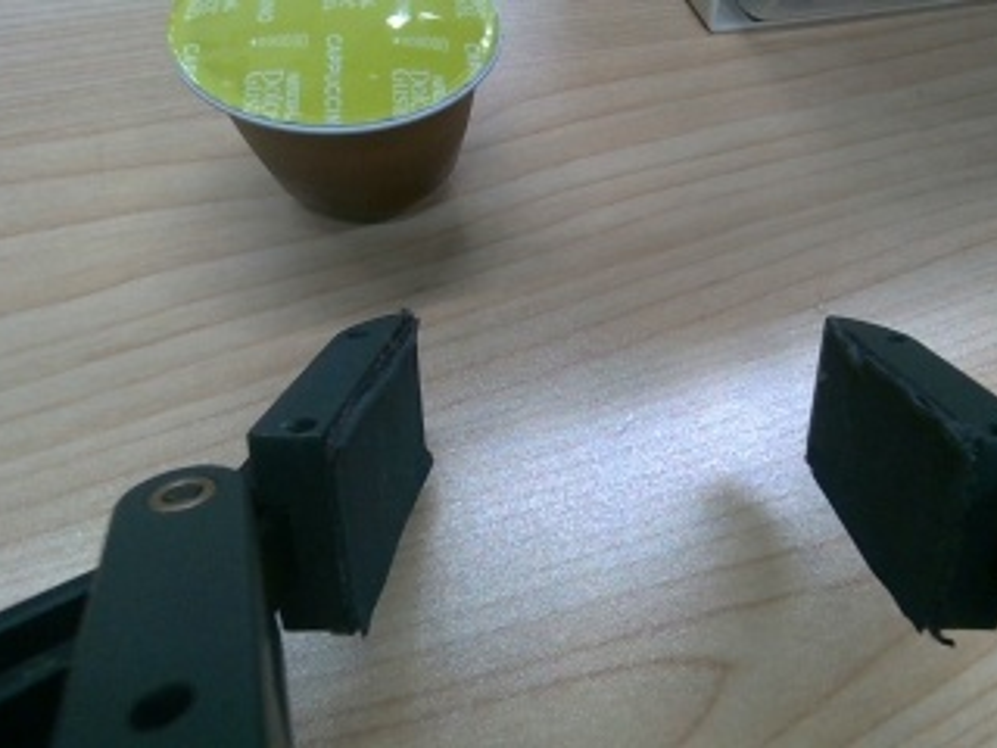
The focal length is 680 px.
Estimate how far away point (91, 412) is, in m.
0.112
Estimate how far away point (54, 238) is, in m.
0.128
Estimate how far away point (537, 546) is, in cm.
10.8
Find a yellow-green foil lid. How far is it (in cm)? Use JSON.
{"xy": [303, 63], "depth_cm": 10.6}
